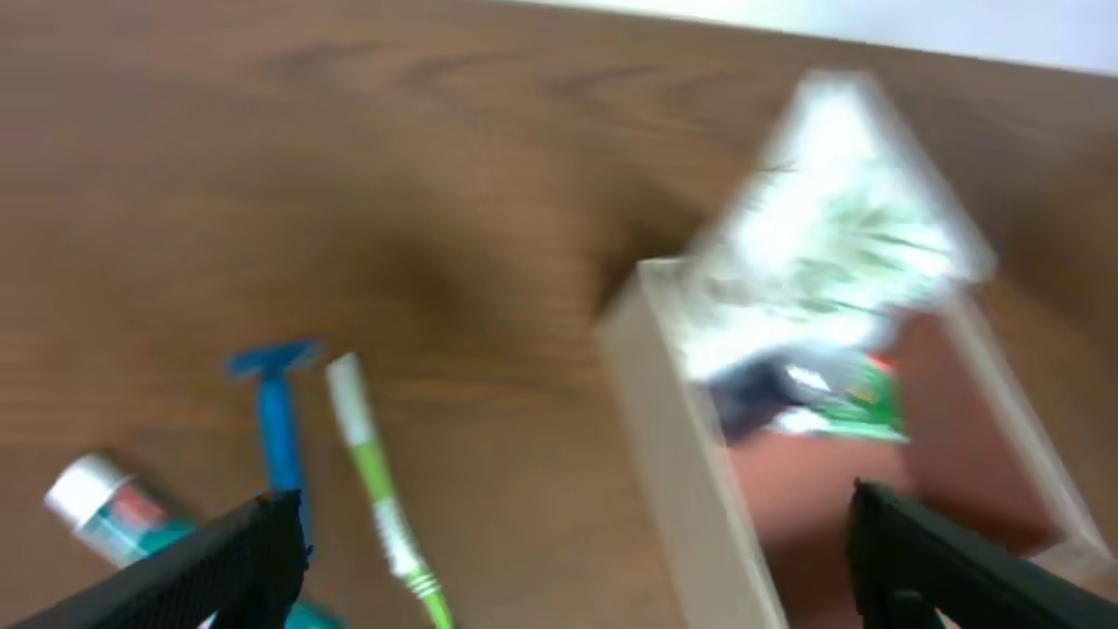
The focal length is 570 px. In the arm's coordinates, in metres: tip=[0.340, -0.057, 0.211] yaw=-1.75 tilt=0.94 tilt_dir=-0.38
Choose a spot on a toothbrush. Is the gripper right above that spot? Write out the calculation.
Toothbrush: pixel (379, 514)
Where the gripper would land: (442, 568)
Error right in the image ≈ -0.035 m
Error up in the image ≈ 0.024 m
Image right, in the arm's axes = (cos(yaw), sin(yaw)) = (cos(-1.75), sin(-1.75)) = (-0.178, -0.984)
Image up, in the arm's axes = (-sin(yaw), cos(yaw)) = (0.984, -0.178)
Move = error right · image right + error up · image up = -0.035 · (-0.178, -0.984) + 0.024 · (0.984, -0.178) = (0.030, 0.030) m
Goal = tip + move = (0.340, -0.057) + (0.030, 0.030) = (0.370, -0.027) m
Distance to move = √(0.030² + 0.030²) = 0.042 m
Lined up (within 0.02 m)? 0.042 ≥ 0.02, so no
